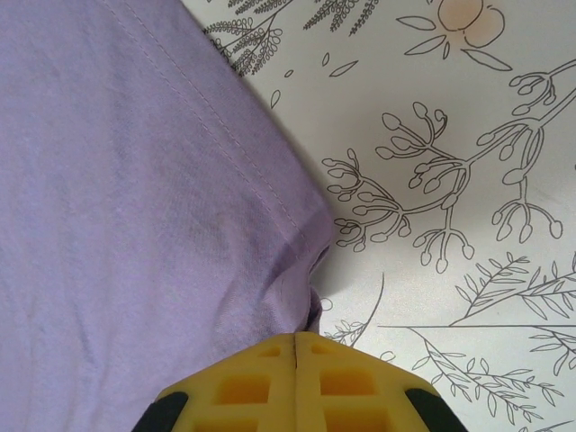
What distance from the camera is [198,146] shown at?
0.412 ft

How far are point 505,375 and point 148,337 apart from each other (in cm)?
14.8

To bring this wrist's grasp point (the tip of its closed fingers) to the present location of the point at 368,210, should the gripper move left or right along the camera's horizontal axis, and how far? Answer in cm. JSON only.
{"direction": "right", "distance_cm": 2.5}

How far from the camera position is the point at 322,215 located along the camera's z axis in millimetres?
120

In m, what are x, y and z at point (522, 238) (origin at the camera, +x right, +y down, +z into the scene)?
(0.068, 0.007, 0.103)

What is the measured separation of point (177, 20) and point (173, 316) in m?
0.117

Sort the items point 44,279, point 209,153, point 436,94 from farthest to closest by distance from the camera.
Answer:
1. point 44,279
2. point 209,153
3. point 436,94

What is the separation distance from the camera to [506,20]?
0.289 feet

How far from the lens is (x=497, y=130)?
96mm

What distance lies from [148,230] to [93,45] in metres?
0.073

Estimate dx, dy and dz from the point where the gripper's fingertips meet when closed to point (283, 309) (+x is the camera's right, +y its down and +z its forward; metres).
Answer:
(-0.004, -0.002, 0.032)

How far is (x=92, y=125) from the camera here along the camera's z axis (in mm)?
140

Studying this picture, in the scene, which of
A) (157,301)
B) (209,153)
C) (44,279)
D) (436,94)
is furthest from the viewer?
(44,279)

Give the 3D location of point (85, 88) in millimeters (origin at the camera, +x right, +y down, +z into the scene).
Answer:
(-80, -50, 136)

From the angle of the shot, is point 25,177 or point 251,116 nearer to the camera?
point 251,116

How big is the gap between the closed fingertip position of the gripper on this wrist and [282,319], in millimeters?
34

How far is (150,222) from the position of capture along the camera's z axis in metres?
0.143

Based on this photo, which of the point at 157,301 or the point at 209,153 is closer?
the point at 209,153

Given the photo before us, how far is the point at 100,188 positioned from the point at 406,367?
0.143 m

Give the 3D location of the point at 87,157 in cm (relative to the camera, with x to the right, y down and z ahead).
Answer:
(-8.5, -2.5, 14.6)

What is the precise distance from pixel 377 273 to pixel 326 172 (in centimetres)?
3.9

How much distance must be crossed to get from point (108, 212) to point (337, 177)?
0.101 meters

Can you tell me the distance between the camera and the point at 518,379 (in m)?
0.117

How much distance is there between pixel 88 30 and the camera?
12.7 centimetres

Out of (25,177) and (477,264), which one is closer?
(477,264)

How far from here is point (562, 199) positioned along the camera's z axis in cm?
9.6

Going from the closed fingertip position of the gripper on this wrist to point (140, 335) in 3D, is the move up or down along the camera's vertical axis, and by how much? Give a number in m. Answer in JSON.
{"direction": "down", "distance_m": 0.021}
